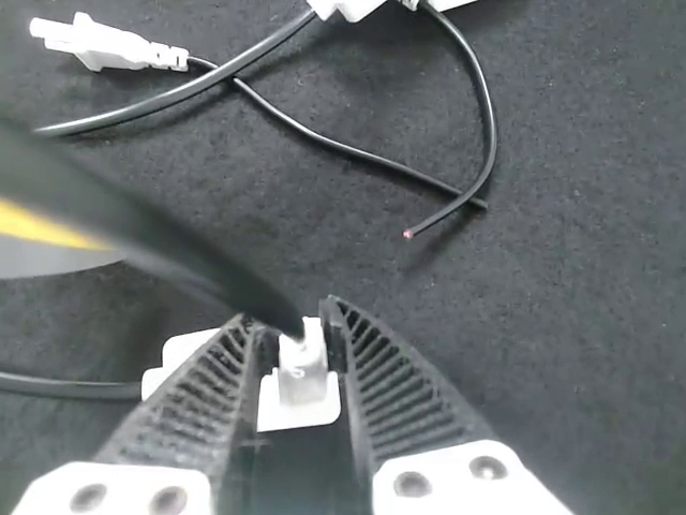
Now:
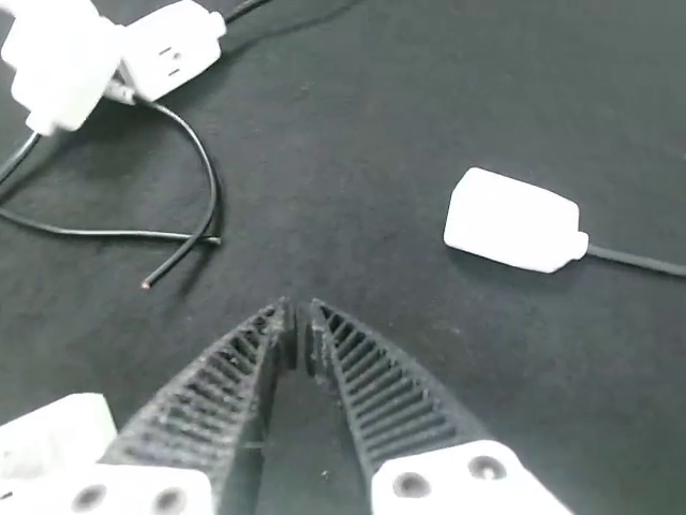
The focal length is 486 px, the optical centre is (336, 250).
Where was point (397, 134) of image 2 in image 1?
out of view
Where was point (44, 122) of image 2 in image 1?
[327, 3]
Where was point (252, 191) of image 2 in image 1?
[530, 157]
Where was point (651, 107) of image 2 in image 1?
out of view
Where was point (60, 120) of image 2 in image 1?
[343, 5]
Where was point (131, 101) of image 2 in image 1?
[415, 6]
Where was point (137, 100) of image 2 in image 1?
[421, 8]
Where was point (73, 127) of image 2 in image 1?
[354, 17]
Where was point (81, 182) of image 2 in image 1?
[339, 85]
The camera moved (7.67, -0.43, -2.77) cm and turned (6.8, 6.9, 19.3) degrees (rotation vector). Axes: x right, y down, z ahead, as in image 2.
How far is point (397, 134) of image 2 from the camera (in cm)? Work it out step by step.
Same point in image 1: out of view, so can't triangulate
Depth by eye ≈ 23.5 cm
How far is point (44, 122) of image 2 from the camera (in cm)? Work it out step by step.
Same point in image 1: (327, 3)
Lens distortion: small
Corrected for the turn = (327, 3) rotated by (-6.8, -6.9, -19.3) degrees = (201, 93)
Shift in x = 201 − 44 = 157 px
Pixels from centre = 201 − 336 = -135 px
Depth = (focal length × move right − pixels from centre × move ahead) ÷ shift = (486 × 7.67 − (-135) × (-2.77)) ÷ 157 = (3727.62 − 373.95) ÷ 157 = 3353.67 ÷ 157 = 21.4 cm
